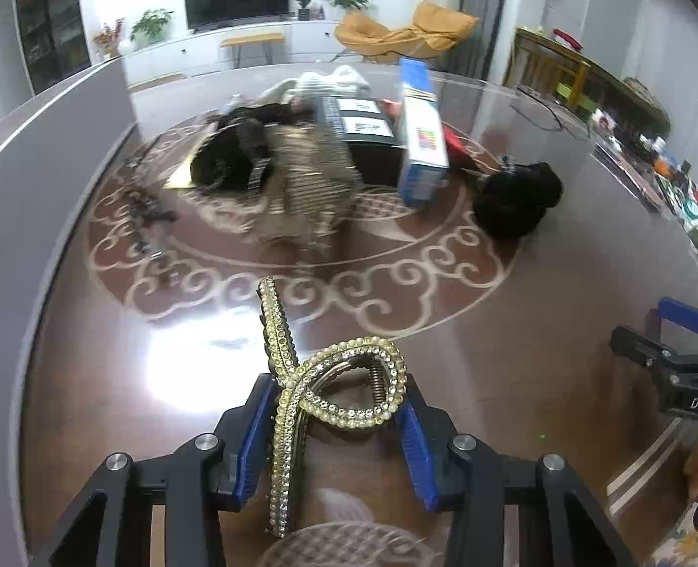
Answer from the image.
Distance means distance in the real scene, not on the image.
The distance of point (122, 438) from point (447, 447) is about 0.13 m.
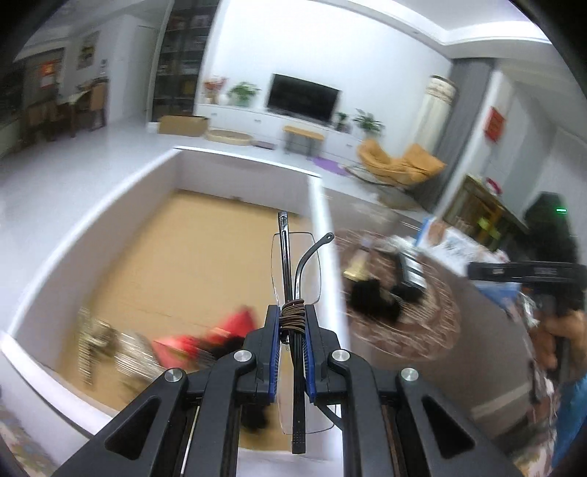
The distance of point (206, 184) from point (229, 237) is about 0.16 m.
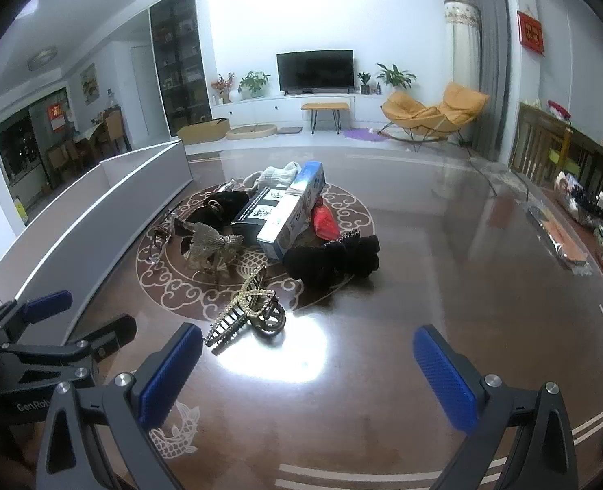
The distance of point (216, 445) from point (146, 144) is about 4.64 m.
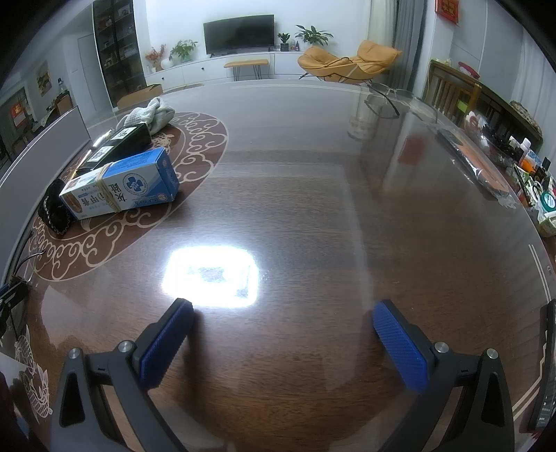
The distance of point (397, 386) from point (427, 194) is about 0.17 m.
